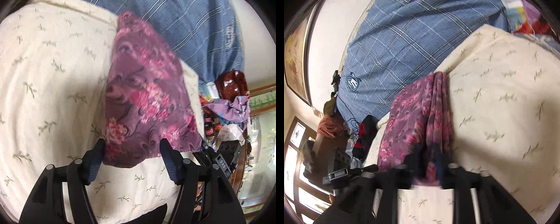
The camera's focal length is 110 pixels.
1. Taking depth into account, what's the distance between the blue plaid pillow at (396, 43) and pixel (490, 107)?
A) 124 mm
B) 365 mm
C) 213 mm
B
2. Quick one: pixel (383, 75) nearer the lens than pixel (490, 107)?
A) Yes
B) No
B
3. What's the range from the camera to the blue plaid pillow at (396, 43)?
A) 182 mm
B) 305 mm
B
4. What's the z-distance of pixel (470, 60) from the camera?
A) 225 mm
B) 103 mm
A
5. Pixel (471, 116) from pixel (385, 74), distance?
A) 759 mm
B) 1501 mm
C) 384 mm
C
6. Please tell me the depth of pixel (362, 131) as seen from the camera.
A) 599 mm
B) 320 mm
C) 171 mm
A
7. Is pixel (339, 139) at a shallower depth than pixel (471, 116)?
A) No
B) Yes
A
8. Camera-to-pixel (385, 74) range?
A) 262 mm
B) 397 mm
B
